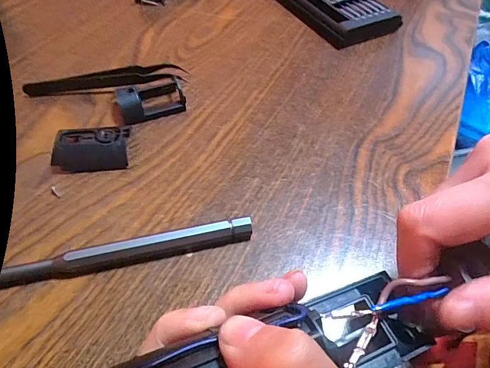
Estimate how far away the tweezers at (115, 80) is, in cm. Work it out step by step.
Edge pixels: (22, 89), (185, 70)
Physical span parallel to the image plane ≈ 11.7 cm
Span in the image = √((185 - 22)² + (89 - 70)²) = 164 px
Focal length ≈ 380 px
Distance = focal length × physical span / span in the image = 380 × 11.7 / 164 = 27.1 cm
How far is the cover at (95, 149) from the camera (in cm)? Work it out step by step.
Edge pixels: (51, 152), (126, 148)
Physical span parallel to the image plane ≈ 4.6 cm
Span in the image = √((126 - 51)² + (152 - 148)²) = 75 px
Distance = focal length × physical span / span in the image = 380 × 4.6 / 75 = 23.3 cm
